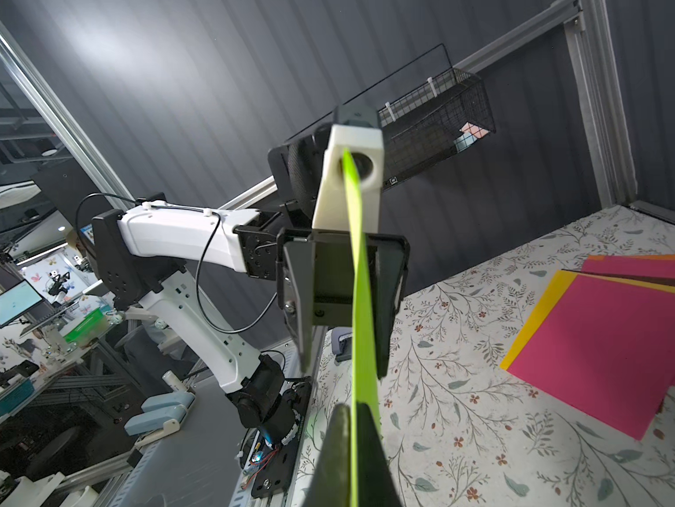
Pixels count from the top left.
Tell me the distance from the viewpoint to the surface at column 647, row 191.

54.1 cm

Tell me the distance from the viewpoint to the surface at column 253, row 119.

65.1 cm

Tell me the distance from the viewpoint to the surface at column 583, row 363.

36.5 cm

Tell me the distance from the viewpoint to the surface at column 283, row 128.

65.0 cm

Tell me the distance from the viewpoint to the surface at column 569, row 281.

47.3 cm

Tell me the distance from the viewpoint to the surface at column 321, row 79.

60.5 cm

